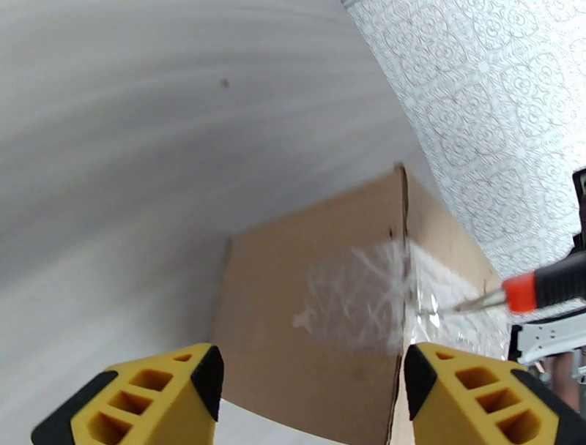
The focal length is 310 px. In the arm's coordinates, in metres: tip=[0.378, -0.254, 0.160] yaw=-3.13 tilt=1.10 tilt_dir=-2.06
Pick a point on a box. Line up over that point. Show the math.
Box: pixel (328, 390)
Where the gripper would land: (165, 341)
Error right in the picture ≈ 0.038 m
Error up in the picture ≈ -0.016 m
Picture right, in the arm's axes = (cos(yaw), sin(yaw)) = (cos(-3.13), sin(-3.13)) = (-1.000, -0.012)
Picture up, in the arm's axes = (-sin(yaw), cos(yaw)) = (0.012, -1.000)
Move = error right × picture right + error up × picture up = 0.038 × (-1.000, -0.012) + (-0.016) × (0.012, -1.000) = (-0.038, 0.016) m
Goal = tip + move = (0.378, -0.254) + (-0.038, 0.016) = (0.340, -0.238) m
Length of the move = √((-0.038)² + 0.016²) = 0.041 m
Lined up to begin with (within 0.02 m)? 0.041 ≥ 0.02, so no
